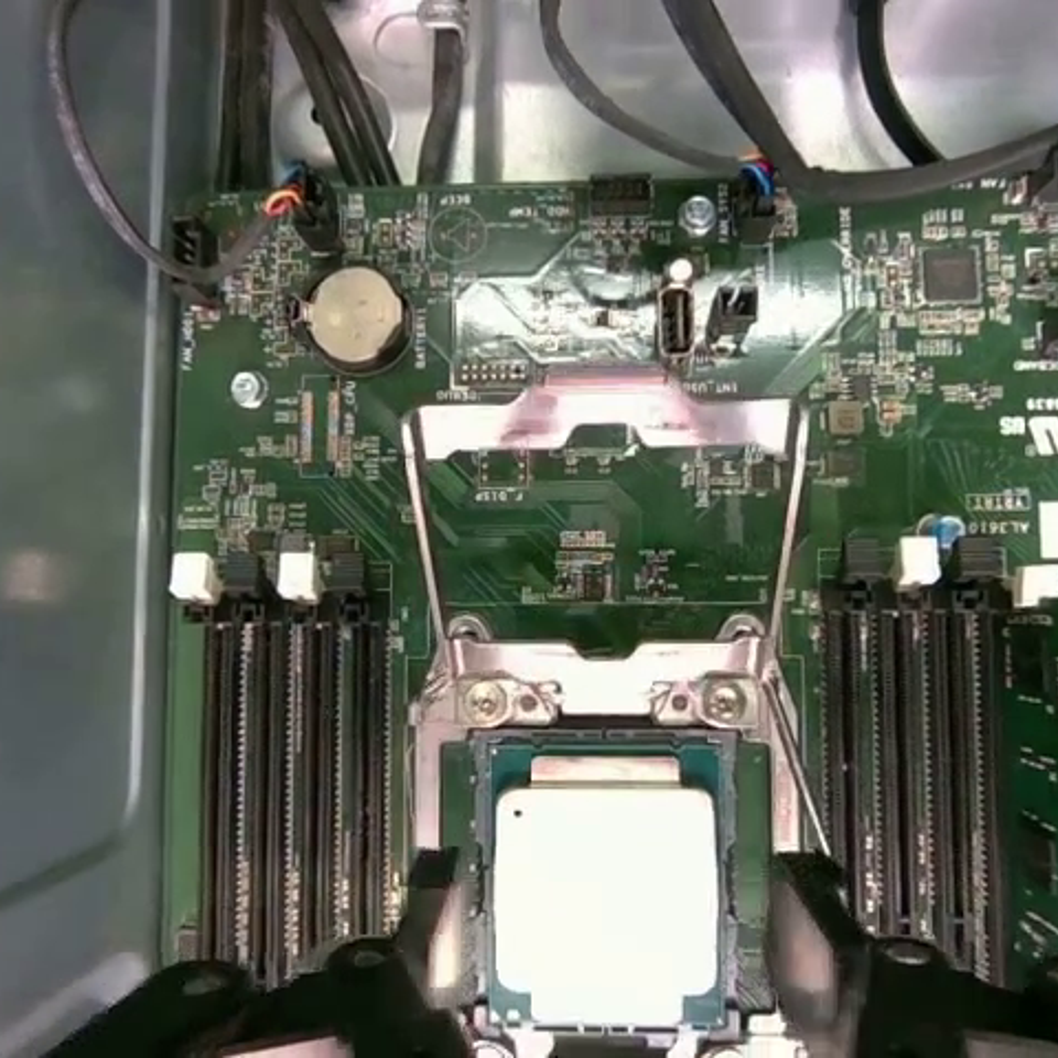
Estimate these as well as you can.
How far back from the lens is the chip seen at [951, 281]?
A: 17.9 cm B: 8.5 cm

A

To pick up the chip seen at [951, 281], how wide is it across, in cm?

1.2 cm

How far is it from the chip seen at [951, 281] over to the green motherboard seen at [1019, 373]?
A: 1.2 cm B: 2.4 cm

B

